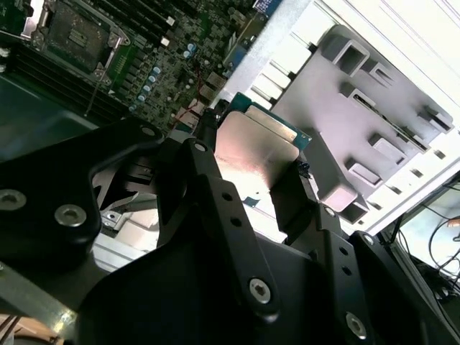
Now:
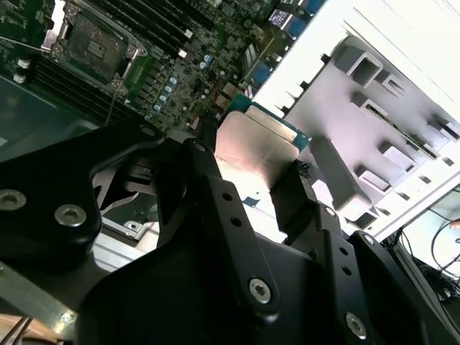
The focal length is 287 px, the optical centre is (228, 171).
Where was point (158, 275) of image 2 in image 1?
on the gripper
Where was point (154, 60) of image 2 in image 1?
[137, 49]
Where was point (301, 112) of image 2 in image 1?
[289, 103]
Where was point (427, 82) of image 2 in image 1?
[416, 72]
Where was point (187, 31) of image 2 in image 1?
[169, 18]
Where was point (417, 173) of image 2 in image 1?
[408, 166]
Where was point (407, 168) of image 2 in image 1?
[397, 161]
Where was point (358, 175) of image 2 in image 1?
[347, 168]
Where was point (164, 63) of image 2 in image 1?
[147, 52]
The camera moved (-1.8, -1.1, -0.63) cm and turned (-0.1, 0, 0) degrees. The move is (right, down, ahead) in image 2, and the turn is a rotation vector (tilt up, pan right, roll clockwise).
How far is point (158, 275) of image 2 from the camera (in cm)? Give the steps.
Same point in image 1: it moves with the camera, so can't triangulate
Depth by eye: about 6.4 cm
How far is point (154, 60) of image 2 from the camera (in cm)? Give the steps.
Same point in image 1: (137, 49)
Lens distortion: small
Without the rotation = (137, 49) rotated by (0.1, 0, 0) degrees = (137, 48)
Parallax in x = 137 - 154 = -17 px
Pixels from centre = 137 - 228 = -91 px
Depth = (focal length * move right - pixels from centre * move ahead) / parallax = (287 * (-1.8) - (-91) * (-0.63)) / (-17) = (-516.6 - 57.33) / (-17) = -573.93 / (-17) = 33.8 cm
